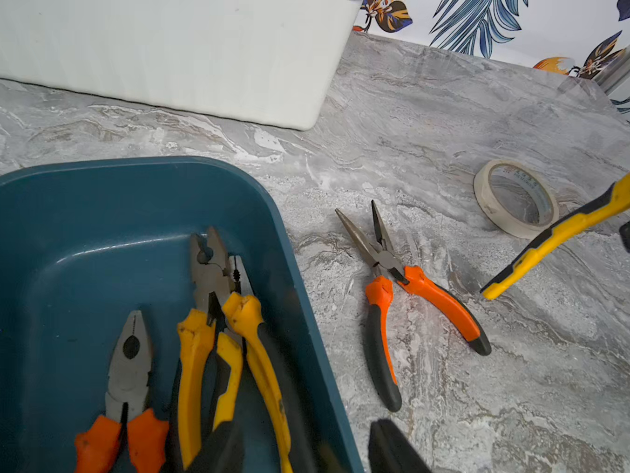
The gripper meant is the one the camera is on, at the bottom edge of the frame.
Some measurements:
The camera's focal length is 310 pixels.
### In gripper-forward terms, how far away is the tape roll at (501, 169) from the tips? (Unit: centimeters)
31.2 cm in the pointing direction.

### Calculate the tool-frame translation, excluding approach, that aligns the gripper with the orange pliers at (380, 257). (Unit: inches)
Move 2.4 in right and 1.0 in down.

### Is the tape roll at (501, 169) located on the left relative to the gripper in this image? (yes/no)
no

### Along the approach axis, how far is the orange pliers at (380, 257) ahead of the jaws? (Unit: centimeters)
17.5 cm or so.

